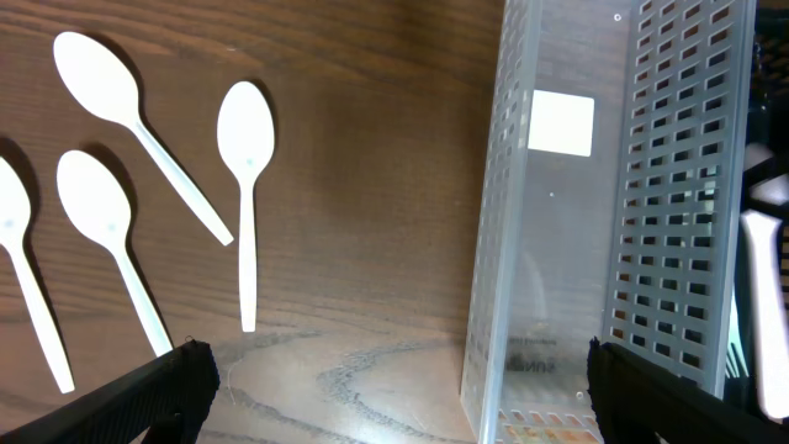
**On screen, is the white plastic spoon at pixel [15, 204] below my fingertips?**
No.

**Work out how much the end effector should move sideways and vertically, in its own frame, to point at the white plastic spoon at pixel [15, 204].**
24.9 cm left / 3.2 cm down.

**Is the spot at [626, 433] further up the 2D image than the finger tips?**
No.

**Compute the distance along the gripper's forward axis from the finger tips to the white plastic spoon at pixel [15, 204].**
Approx. 16.7 cm.

